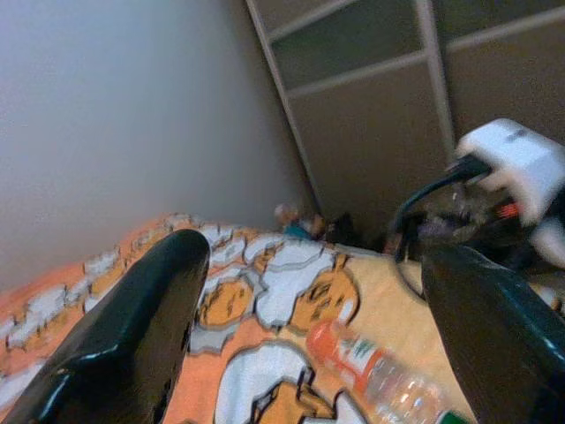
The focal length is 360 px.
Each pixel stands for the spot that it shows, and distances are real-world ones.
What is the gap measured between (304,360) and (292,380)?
0.027m

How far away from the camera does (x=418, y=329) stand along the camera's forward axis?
1.326 feet

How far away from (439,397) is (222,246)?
55.7 cm

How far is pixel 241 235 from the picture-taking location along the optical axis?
2.683ft

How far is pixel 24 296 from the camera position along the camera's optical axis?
3.109ft

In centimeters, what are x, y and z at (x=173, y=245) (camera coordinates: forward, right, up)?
(8.8, -2.7, -0.8)

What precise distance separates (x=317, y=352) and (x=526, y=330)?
386 mm

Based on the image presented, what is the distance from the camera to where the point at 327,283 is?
1.784 ft

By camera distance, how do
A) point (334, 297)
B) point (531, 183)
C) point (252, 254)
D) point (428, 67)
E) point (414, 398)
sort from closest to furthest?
point (531, 183), point (414, 398), point (334, 297), point (252, 254), point (428, 67)

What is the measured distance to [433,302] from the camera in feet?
0.322

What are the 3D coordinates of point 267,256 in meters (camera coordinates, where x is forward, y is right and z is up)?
(0.685, -0.034, -0.081)

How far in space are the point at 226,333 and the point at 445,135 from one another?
0.823 meters

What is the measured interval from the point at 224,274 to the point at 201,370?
22.8 cm

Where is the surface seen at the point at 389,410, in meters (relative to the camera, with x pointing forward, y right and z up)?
(0.333, 0.097, -0.182)

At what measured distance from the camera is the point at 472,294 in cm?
7.8

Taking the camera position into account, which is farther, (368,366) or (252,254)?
(252,254)

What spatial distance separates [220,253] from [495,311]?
0.727 m

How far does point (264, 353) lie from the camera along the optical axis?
0.457 m

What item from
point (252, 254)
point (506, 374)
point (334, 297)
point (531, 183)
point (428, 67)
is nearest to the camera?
point (506, 374)

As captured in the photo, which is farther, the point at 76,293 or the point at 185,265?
the point at 76,293

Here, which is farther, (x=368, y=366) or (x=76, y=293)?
(x=76, y=293)

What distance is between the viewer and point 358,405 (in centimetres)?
34.9

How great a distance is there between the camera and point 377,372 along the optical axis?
14.12 inches
